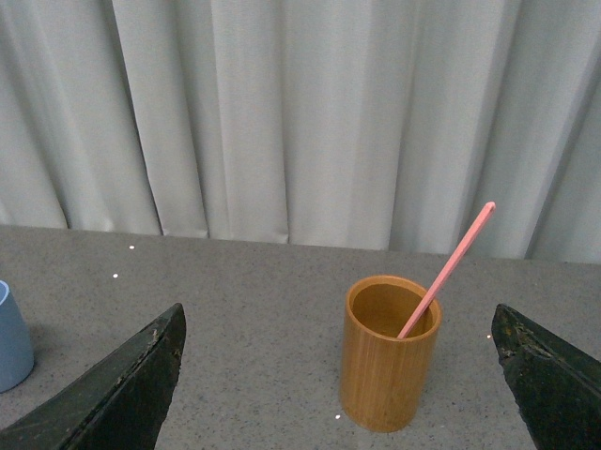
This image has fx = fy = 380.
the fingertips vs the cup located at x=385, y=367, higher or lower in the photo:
higher
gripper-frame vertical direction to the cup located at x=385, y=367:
down
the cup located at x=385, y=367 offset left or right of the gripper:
0.062 meters to the right
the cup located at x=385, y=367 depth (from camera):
0.311 meters
